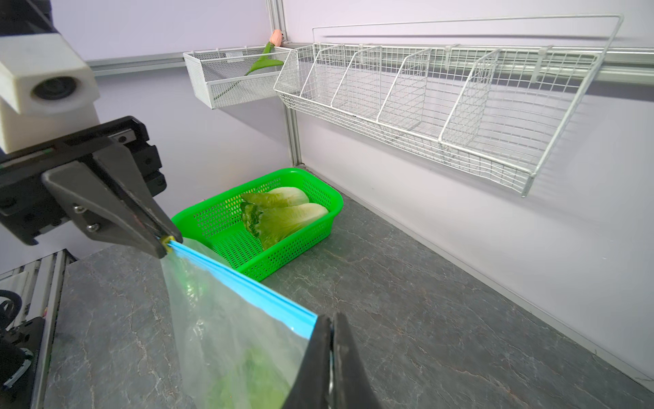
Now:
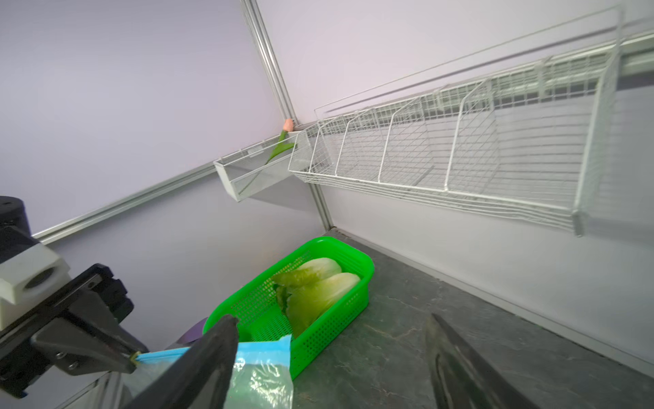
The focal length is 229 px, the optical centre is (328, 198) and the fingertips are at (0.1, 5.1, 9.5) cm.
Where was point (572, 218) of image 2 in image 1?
[527, 180]
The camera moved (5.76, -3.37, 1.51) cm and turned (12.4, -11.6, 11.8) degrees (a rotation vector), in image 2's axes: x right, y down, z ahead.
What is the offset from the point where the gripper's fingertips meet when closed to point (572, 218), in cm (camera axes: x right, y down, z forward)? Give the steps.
In image 1: (527, 180)
Lens distortion: small
Without the rotation = (527, 180) rotated by (-12.4, 11.6, -11.8) degrees = (618, 176)
Parallax in x = 618 - 572 = 46 px
Pixels from centre = 618 - 328 = 290 px
Depth = (focal length * move right - pixels from centre * move ahead) / parallax = (229 * 5.76 - 290 * 1.51) / 46 = (1319.04 - 437.9) / 46 = 881.14 / 46 = 19.2 cm
Right of the camera = (x - centre x) * depth / focal length = (572 - 328) * 19.2 / 229 = 20.5 cm
Down from the camera = (y - centre y) * depth / focal length = (218 - 198) * 19.2 / 229 = 1.7 cm
From the fingertips = (right, down, depth) - fingertips = (20.5, 1.7, 19.2) - (0.1, 5.1, 9.5) = (20.4, -3.4, 9.7) cm
Would the fingertips close on that exact spot? no
